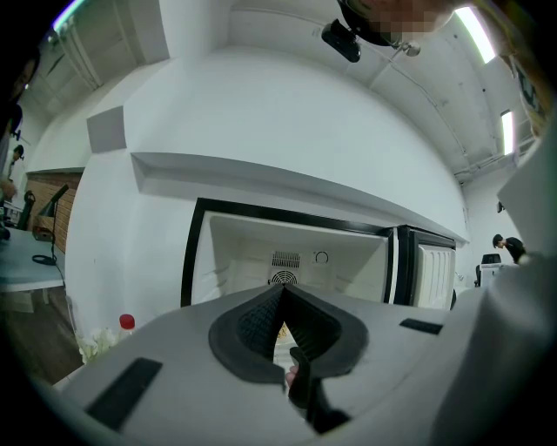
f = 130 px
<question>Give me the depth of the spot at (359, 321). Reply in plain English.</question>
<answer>Depth: 2.0 in.</answer>
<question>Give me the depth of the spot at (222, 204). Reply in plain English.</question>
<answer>Depth: 8.4 in.</answer>
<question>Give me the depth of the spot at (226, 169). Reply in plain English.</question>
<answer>Depth: 20.5 in.</answer>
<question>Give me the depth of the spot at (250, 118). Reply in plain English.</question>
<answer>Depth: 19.6 in.</answer>
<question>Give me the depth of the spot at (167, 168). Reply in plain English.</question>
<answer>Depth: 19.9 in.</answer>
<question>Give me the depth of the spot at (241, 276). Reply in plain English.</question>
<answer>Depth: 14.9 in.</answer>
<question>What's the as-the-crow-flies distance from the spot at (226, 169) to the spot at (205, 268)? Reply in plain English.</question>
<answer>Approximately 17.7 in.</answer>
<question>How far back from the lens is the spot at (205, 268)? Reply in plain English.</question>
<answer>It's about 8.3 in away.</answer>
